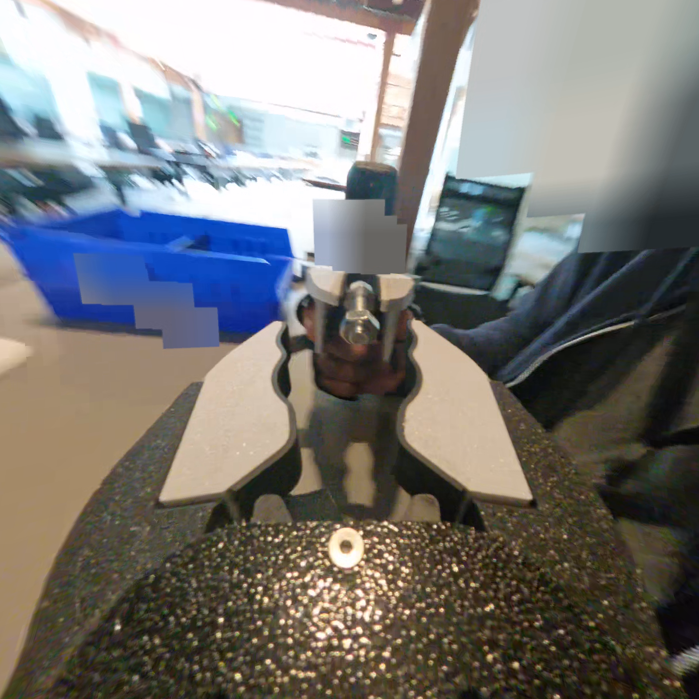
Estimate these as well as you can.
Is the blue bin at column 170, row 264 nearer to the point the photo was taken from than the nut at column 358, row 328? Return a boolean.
false

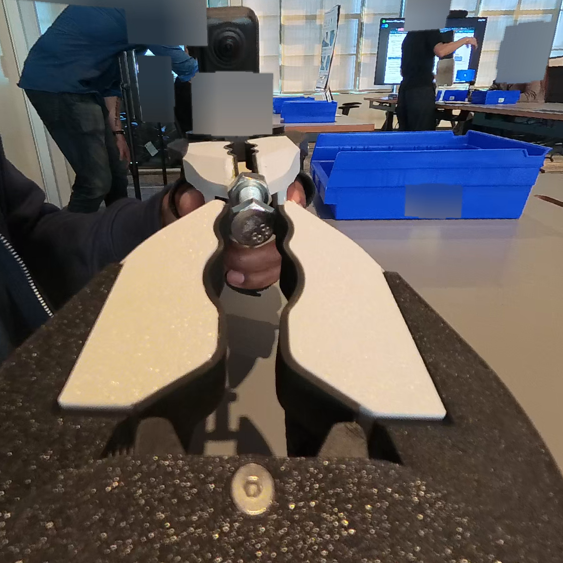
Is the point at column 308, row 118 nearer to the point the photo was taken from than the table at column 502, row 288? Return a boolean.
false

